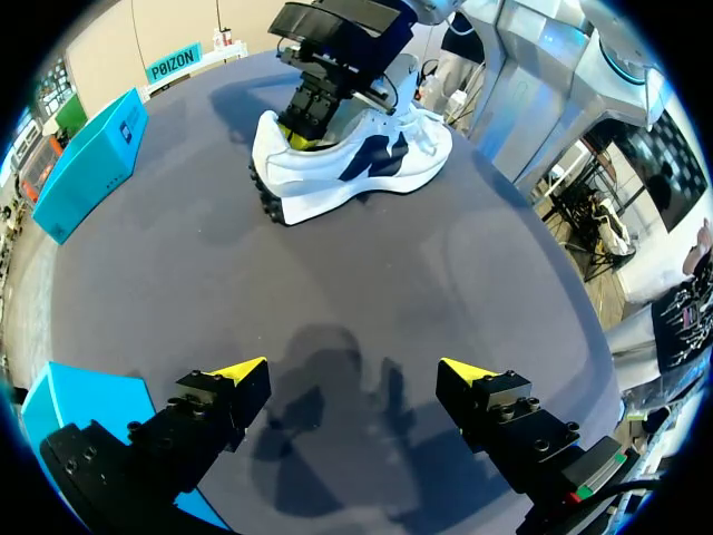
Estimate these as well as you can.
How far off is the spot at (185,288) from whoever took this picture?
Estimated at 221 mm.
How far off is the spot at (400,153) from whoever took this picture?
Estimated at 252 mm.
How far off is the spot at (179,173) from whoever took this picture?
Estimated at 290 mm.
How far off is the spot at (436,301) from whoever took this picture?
Estimated at 243 mm.
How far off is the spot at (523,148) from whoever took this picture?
Estimated at 514 mm.
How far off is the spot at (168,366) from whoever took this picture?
Estimated at 183 mm.
